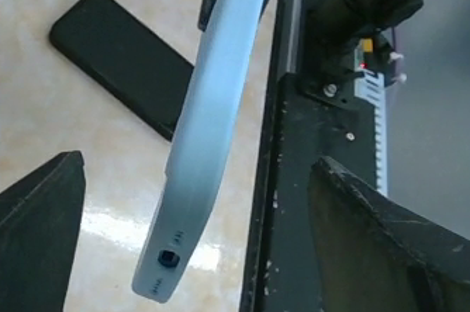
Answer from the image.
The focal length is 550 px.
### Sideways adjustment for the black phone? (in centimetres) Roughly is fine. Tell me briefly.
Roughly 8 centimetres left for the black phone.

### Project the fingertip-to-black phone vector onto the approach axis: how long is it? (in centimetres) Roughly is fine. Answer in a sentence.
I'd say 27 centimetres.

